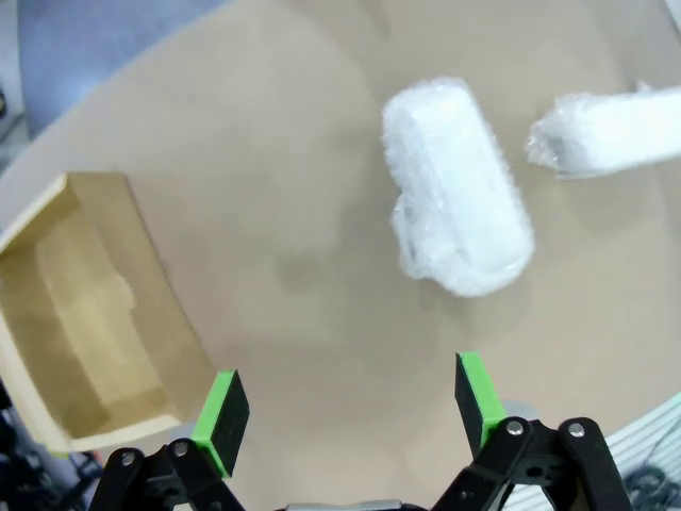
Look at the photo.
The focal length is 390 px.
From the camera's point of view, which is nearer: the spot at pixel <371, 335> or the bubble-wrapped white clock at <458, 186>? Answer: bubble-wrapped white clock at <458, 186>
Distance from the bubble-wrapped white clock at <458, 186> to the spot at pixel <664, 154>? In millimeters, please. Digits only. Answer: 196
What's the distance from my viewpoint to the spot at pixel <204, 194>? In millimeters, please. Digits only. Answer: 347
